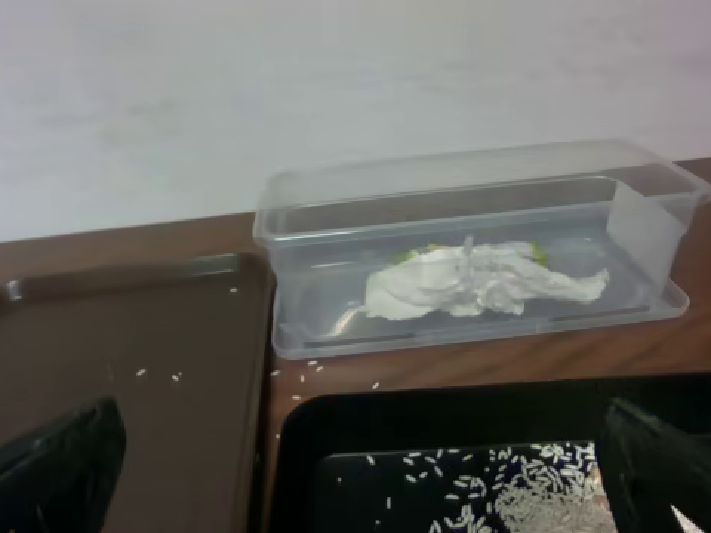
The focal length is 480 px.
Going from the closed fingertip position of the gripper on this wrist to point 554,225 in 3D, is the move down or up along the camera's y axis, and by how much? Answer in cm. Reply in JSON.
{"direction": "up", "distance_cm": 6.9}

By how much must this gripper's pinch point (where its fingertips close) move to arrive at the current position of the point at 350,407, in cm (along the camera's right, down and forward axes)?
(-0.3, 4.7, 18.2)

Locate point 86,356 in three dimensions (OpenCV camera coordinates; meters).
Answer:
(-0.219, 0.073, 0.388)

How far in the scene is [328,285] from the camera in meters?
0.385

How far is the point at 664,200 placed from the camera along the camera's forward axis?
344 mm

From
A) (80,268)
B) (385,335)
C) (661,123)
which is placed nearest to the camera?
(385,335)

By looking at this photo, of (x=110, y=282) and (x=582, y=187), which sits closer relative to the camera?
(x=582, y=187)

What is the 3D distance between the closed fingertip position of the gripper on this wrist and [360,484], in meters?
0.197

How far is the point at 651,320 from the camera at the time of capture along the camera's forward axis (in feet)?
1.212

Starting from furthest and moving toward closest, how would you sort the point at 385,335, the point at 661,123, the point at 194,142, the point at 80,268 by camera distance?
the point at 661,123
the point at 194,142
the point at 80,268
the point at 385,335

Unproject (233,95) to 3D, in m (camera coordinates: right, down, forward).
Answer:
(-0.140, -0.196, 0.548)

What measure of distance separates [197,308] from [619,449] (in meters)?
0.395

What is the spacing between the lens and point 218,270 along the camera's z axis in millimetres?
483

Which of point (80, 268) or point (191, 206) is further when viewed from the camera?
point (191, 206)

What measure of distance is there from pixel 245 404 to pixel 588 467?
215 mm

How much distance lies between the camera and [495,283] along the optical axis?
37.4 centimetres

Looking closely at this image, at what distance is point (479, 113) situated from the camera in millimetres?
582

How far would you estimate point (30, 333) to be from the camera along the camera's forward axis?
0.421m

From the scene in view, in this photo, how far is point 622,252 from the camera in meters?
0.421

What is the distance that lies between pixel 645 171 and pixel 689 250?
11.9 centimetres

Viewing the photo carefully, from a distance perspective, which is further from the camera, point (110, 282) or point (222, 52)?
point (222, 52)

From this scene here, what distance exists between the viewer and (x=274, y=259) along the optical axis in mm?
343

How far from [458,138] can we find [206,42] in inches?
12.26

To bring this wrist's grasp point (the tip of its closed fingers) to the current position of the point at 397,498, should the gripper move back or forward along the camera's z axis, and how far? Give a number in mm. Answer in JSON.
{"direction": "forward", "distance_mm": 167}

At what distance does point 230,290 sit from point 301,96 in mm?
248

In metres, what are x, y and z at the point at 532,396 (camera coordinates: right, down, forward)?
(0.100, 0.074, 0.273)

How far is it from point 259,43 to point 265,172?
147 millimetres
